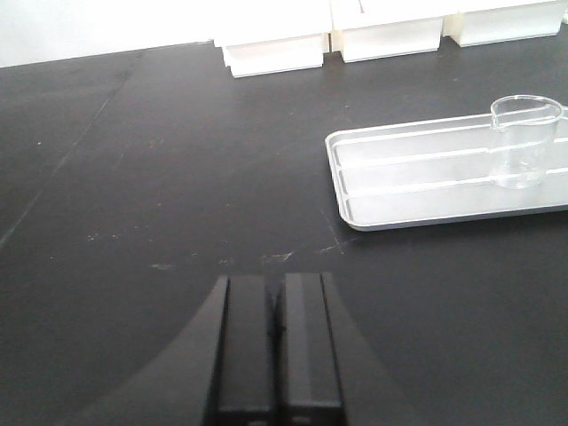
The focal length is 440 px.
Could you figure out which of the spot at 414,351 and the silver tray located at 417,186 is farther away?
the silver tray located at 417,186
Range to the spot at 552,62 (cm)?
54.9 centimetres
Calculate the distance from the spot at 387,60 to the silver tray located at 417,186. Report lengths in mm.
304 millimetres
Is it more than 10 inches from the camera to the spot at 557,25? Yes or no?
yes
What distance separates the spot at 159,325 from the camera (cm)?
29.3 centimetres
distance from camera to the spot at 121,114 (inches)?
23.2 inches
